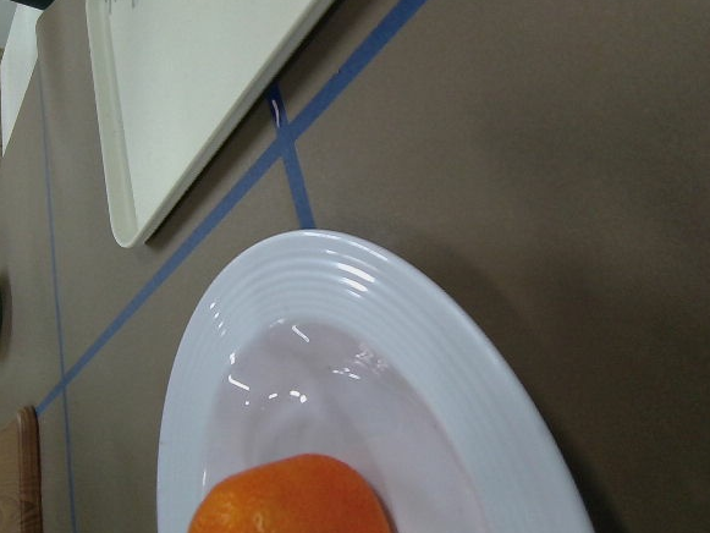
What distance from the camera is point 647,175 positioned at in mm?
141

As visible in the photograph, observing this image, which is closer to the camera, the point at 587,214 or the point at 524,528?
the point at 524,528

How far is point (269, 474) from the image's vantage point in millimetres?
189

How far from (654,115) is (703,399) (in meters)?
0.069

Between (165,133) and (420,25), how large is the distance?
0.217 metres

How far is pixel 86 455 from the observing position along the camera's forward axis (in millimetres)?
473

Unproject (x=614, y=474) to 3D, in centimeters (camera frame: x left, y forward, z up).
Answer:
(-6.6, 14.4, -5.3)

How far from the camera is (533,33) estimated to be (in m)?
0.166

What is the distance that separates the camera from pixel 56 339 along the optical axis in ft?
1.822

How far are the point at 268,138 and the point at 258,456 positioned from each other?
14.6cm

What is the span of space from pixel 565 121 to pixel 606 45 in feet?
0.070

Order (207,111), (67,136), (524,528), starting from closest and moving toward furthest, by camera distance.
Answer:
(524,528), (207,111), (67,136)

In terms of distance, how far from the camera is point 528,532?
124mm

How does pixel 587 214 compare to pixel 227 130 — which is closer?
pixel 587 214

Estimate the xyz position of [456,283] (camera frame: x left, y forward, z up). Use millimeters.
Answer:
(-33, 184, -5)

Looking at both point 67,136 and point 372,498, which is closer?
point 372,498

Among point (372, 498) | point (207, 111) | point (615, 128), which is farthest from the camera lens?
point (207, 111)

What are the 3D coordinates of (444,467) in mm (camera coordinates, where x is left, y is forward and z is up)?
(-27, 169, -60)

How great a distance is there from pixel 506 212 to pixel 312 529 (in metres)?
0.114

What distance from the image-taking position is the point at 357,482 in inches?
7.59

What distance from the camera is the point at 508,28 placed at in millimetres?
172

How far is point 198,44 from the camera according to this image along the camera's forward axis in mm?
328

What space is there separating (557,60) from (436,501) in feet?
0.440
